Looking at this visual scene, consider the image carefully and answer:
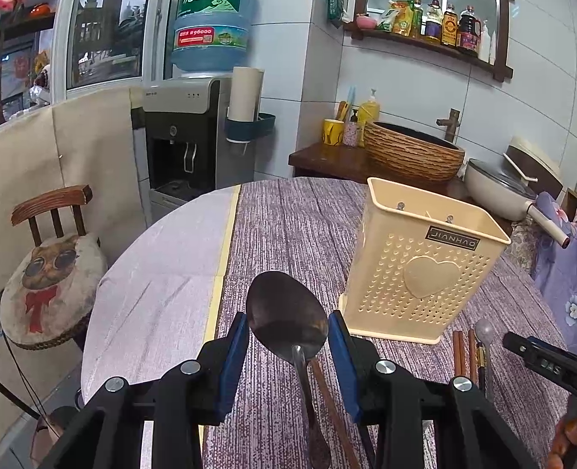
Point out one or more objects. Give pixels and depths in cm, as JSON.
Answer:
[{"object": "dark metal spoon", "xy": [288, 313], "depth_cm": 12.4}, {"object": "woven basket", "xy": [412, 153], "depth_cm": 70.5}, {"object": "pan", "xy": [498, 187], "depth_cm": 58.7}, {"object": "cream perforated utensil holder", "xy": [421, 268], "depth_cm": 20.6}]

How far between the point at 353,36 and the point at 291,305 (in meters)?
1.252

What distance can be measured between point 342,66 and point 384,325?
117.1 cm

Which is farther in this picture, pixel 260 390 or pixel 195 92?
pixel 195 92

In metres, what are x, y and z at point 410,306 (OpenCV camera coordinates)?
(0.122, 0.070, 0.235)

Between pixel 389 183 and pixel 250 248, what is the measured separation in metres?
0.221

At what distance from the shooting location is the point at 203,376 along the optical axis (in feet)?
0.229

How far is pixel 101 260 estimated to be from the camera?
479 millimetres

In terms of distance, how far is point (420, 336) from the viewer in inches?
10.16

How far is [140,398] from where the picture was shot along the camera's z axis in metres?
0.060

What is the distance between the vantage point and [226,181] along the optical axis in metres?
0.855

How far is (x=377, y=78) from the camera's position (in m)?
0.981

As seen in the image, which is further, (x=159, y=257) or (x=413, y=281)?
(x=159, y=257)

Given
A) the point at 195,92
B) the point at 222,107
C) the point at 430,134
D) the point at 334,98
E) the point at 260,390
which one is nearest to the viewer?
the point at 260,390

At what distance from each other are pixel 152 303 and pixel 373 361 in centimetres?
27.2

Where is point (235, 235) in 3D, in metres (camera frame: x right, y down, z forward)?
(-0.082, 0.001, 0.405)

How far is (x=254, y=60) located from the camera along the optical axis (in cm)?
79.6

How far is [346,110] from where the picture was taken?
41.49 inches
